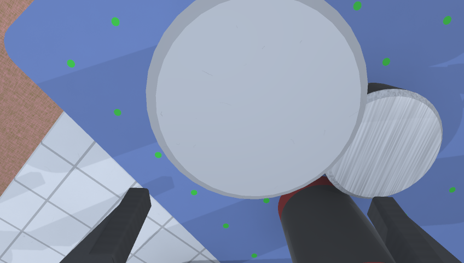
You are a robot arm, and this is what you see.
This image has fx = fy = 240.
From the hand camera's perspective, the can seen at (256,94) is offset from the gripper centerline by 2.2 inches up.
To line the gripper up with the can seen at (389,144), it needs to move 3.7 inches to the right.
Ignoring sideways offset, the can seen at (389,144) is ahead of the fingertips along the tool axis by 2.6 inches.
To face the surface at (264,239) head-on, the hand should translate 0.7 inches to the right and 5.0 inches down.
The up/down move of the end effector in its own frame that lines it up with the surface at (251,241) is 5.1 inches down.
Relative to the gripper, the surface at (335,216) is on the right.
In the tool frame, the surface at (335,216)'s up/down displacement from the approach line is 1.9 inches down.
